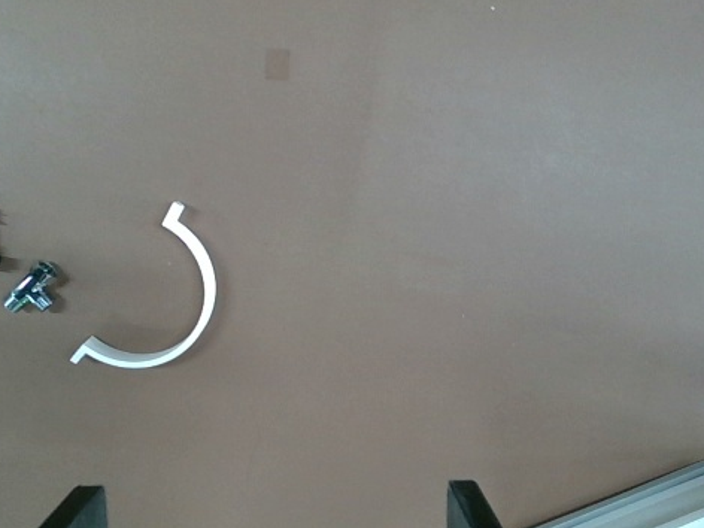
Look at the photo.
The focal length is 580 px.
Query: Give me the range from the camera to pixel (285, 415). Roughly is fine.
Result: 613 mm
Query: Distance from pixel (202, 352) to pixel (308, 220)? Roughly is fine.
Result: 178 mm
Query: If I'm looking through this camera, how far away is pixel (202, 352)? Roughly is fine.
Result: 596 mm
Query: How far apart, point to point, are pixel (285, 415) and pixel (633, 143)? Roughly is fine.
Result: 456 mm
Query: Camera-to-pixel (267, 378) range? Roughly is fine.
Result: 606 mm
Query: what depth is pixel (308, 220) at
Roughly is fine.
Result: 588 mm
